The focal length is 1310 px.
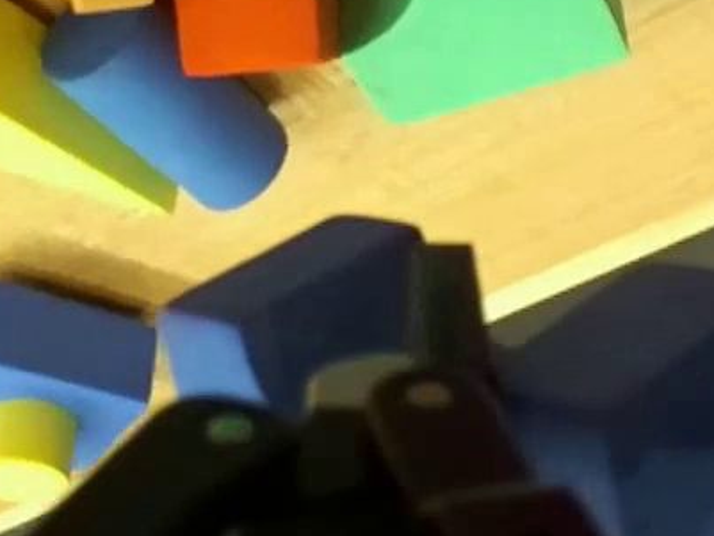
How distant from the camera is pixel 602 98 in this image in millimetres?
423

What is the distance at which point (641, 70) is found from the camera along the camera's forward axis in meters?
0.41

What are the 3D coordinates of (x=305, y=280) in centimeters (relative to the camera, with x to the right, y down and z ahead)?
(-0.7, 0.2, 18.3)

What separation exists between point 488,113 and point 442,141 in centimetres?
2.1

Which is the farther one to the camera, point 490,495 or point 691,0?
point 691,0

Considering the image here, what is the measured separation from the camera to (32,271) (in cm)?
51.4

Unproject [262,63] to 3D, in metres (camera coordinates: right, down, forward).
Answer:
(-0.024, -0.053, 0.337)

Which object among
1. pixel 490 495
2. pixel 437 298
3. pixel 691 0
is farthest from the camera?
pixel 691 0

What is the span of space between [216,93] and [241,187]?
0.04 m

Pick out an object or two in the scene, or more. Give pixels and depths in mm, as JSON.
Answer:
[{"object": "blue block", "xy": [668, 385], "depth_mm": 151}]

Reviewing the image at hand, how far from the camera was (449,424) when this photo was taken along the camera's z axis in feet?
0.39

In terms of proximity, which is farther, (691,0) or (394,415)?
(691,0)

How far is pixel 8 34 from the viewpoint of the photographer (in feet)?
1.24

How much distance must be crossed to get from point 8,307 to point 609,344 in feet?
1.24

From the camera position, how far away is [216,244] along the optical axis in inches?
19.60

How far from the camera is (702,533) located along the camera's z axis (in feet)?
0.50

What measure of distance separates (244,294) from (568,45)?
0.19 m

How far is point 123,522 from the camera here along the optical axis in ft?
0.34
